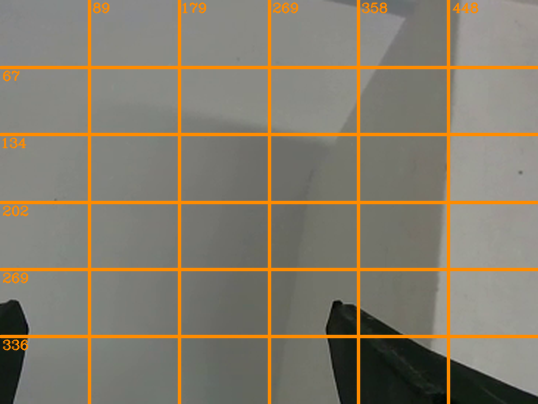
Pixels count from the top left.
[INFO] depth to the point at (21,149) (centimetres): 46
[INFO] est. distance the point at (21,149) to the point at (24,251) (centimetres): 9
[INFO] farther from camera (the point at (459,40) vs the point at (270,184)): point at (270,184)
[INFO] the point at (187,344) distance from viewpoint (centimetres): 43
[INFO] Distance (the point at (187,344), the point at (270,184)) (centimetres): 15
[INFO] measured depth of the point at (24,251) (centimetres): 44
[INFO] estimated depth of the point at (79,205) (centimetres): 45
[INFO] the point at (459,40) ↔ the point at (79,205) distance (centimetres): 32
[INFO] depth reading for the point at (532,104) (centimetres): 26
